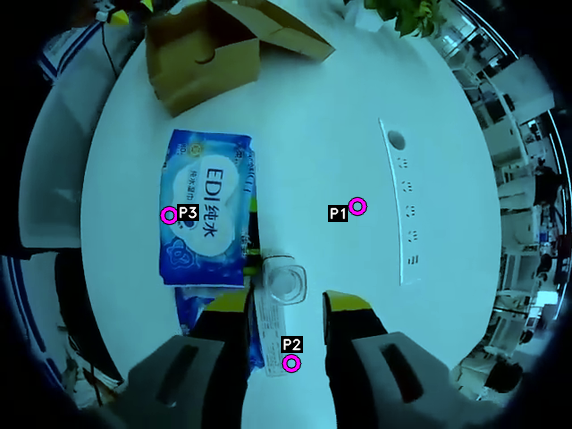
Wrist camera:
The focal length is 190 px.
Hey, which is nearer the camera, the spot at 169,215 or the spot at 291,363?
spot at 169,215
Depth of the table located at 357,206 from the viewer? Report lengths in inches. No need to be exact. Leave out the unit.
10
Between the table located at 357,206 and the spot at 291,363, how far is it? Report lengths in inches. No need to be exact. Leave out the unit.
10
